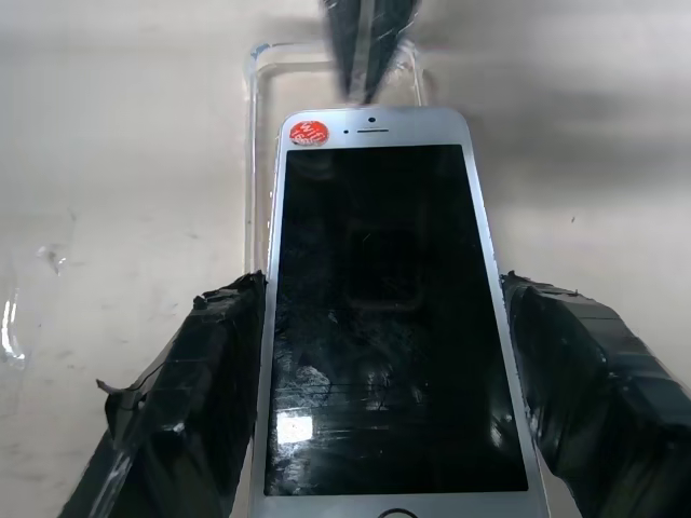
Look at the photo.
The spot at (x=538, y=307) or the spot at (x=389, y=221): which one is nearer the camera? Reply in plain English.
The spot at (x=538, y=307) is closer to the camera.
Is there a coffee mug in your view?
No, there is no coffee mug in view.
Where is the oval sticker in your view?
The sticker is on the top left corner of the phone's front.
How much deeper does the spot at (x=477, y=84) sit in the image than the white smartphone at (x=378, y=325)? No need to be exact. Reply in plain English.
Approximately 0.06m.
Need the camera-distance difference: the spot at (x=448, y=172) minus the spot at (x=613, y=340). No need to be exact. Reply in plain English.
0.05m behind.
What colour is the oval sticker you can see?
Red with white markings
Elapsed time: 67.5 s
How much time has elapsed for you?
67.5 seconds have elapsed.
